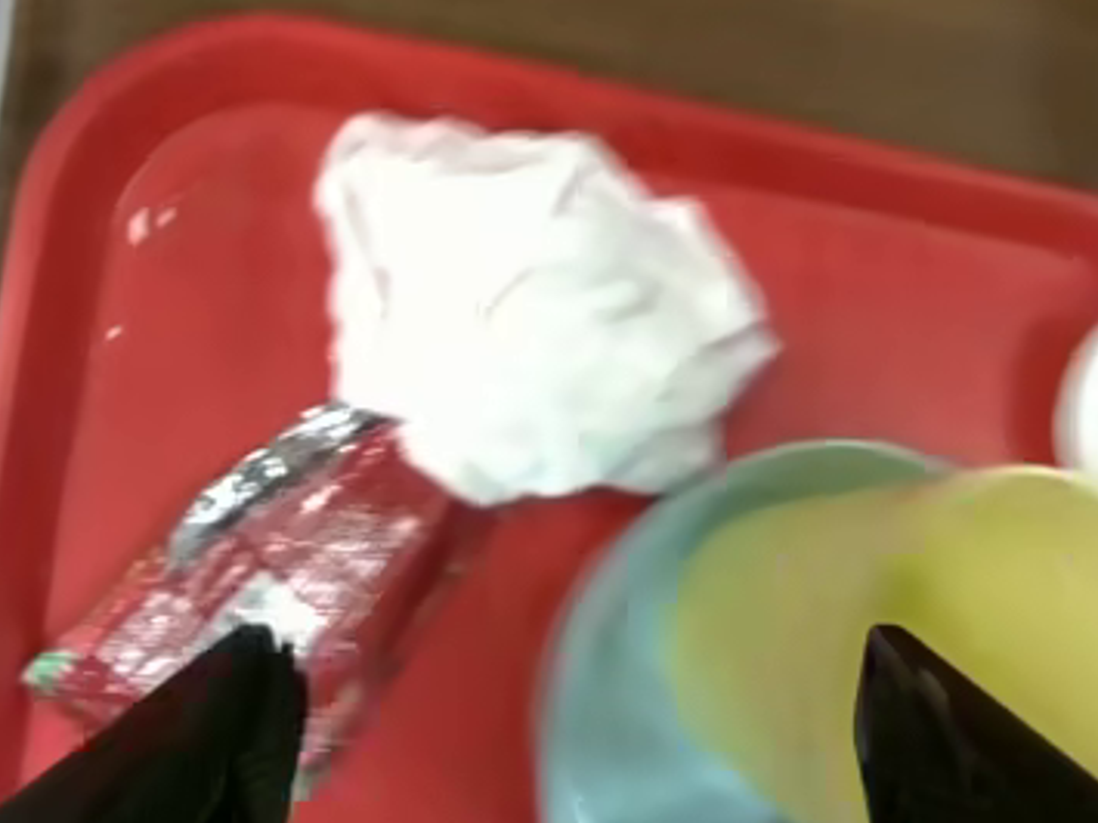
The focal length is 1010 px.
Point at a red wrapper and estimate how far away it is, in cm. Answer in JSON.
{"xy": [255, 573], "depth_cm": 20.1}
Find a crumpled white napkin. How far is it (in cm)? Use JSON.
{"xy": [533, 314], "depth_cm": 19.8}
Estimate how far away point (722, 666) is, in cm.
19.0
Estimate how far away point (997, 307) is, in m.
0.272
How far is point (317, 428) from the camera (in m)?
0.209
